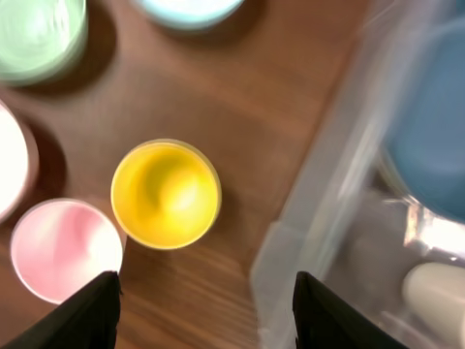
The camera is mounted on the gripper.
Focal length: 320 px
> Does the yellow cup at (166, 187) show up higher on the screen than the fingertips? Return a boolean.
True.
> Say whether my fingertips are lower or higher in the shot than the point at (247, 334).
Higher.
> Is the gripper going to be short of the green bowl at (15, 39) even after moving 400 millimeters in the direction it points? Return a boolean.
False
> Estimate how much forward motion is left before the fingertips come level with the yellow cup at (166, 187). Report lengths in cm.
19.7 centimeters.
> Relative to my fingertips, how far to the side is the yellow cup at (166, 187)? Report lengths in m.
0.042 meters to the left.
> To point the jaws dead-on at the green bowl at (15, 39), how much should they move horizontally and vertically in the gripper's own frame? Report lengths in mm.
179 millimeters to the left, then 58 millimeters up.
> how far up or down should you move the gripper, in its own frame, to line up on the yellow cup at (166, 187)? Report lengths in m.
0.072 meters down.
